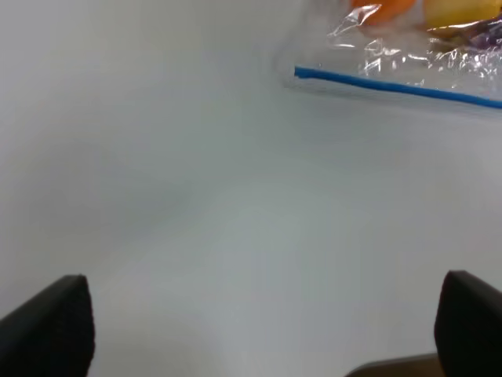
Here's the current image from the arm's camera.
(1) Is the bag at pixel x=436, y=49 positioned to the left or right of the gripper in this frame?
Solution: Right, I think.
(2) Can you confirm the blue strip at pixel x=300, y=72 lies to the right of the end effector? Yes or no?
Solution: yes
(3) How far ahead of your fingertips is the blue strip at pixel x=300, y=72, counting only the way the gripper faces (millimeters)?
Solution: 380 millimeters along the approach axis.
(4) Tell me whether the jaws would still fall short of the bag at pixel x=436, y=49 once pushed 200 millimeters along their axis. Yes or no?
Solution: yes
